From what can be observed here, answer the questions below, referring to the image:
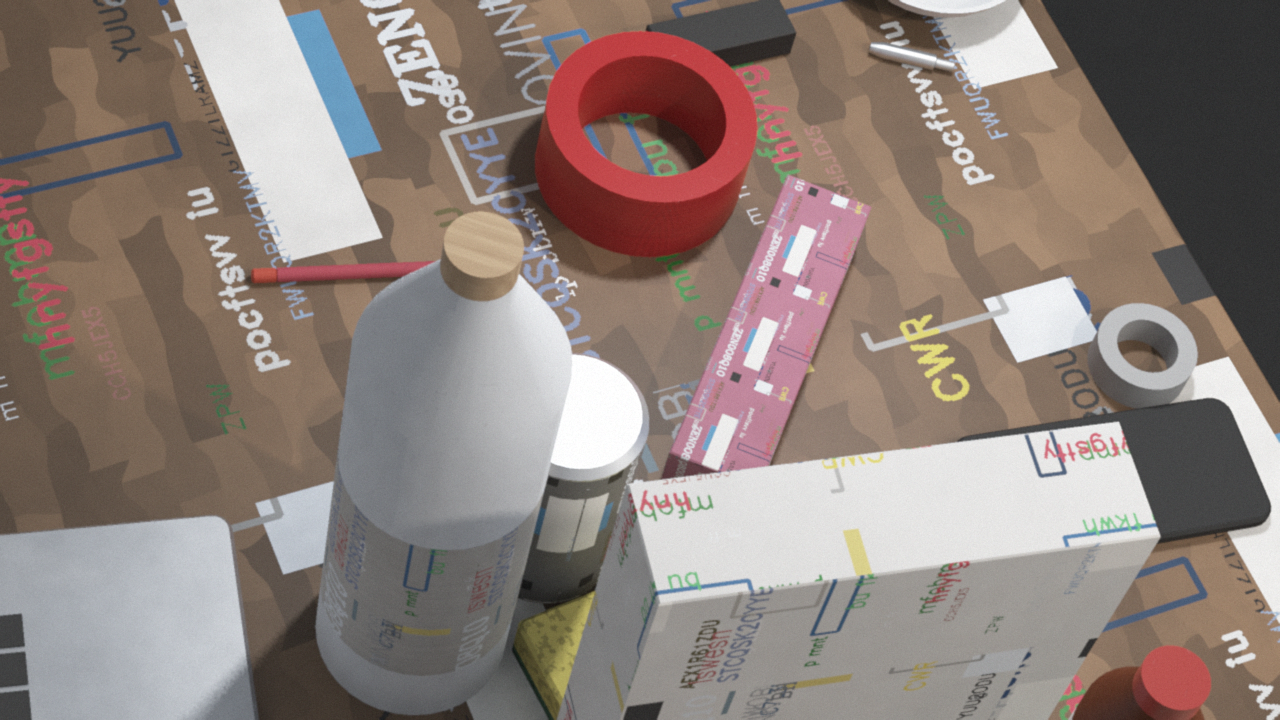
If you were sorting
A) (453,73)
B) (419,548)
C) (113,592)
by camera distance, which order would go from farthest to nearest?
(453,73) > (113,592) > (419,548)

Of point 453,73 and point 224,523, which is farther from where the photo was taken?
point 453,73

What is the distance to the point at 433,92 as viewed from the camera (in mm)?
1511

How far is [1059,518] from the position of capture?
3.534 feet

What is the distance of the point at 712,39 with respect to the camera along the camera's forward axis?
60.41 inches

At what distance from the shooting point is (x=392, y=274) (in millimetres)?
1440

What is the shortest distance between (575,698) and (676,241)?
0.351 meters

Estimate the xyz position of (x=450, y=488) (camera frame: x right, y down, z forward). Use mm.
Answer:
(-75, 51, 1148)

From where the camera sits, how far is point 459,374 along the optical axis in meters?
1.108

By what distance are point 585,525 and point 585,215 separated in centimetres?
21.9

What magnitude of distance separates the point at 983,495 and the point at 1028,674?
11.8 cm

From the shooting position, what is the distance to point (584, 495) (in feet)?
4.172

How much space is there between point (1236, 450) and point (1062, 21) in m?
1.093

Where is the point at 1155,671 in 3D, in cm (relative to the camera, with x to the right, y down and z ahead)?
(21.5, 13.0, 121.4)

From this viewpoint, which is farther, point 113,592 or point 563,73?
point 563,73

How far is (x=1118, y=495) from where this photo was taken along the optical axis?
1.087 metres

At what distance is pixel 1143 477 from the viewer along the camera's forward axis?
1439mm
